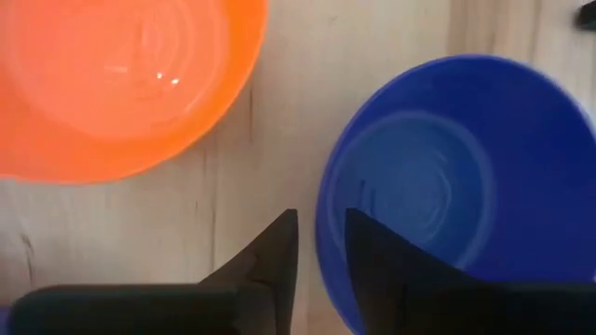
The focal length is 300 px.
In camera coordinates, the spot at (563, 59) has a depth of 16.6 centimetres.
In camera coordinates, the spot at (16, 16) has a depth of 12.2 centimetres.
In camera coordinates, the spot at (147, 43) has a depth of 13.0 centimetres.
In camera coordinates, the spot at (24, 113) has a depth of 12.1 centimetres.
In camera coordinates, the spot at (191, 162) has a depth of 14.1 centimetres.
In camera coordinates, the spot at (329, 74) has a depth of 14.7 centimetres.
